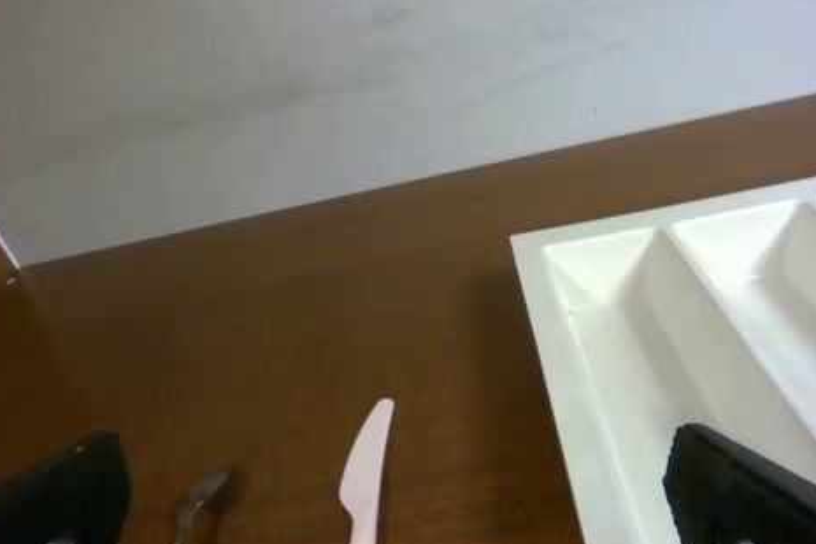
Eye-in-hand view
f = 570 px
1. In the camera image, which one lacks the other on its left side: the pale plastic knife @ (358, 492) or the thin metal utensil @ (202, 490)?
The thin metal utensil.
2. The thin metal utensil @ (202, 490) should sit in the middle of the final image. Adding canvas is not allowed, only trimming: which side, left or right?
Right.
